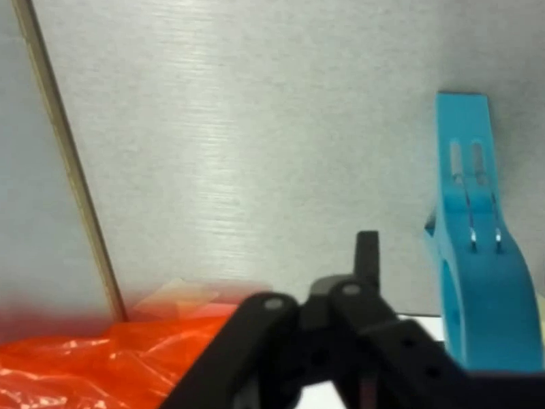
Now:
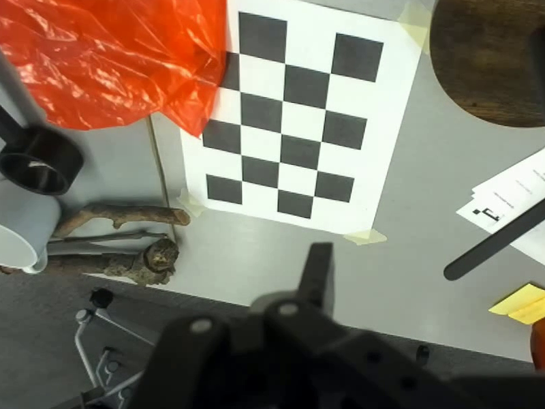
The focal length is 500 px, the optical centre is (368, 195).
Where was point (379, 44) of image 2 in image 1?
hidden
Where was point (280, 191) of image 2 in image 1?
out of view
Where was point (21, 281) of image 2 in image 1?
out of view
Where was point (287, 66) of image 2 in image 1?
hidden
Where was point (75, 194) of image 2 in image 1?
out of view
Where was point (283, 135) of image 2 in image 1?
out of view
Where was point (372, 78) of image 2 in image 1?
hidden
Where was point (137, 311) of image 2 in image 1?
out of view
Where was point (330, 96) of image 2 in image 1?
hidden
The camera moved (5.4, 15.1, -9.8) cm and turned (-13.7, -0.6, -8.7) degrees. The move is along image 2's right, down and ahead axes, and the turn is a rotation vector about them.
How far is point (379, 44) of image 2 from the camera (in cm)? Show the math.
In image 1: hidden, so can't triangulate
Depth by eye: about 41.1 cm
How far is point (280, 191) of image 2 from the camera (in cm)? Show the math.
In image 1: out of view, so can't triangulate
Depth by eye: about 55.8 cm
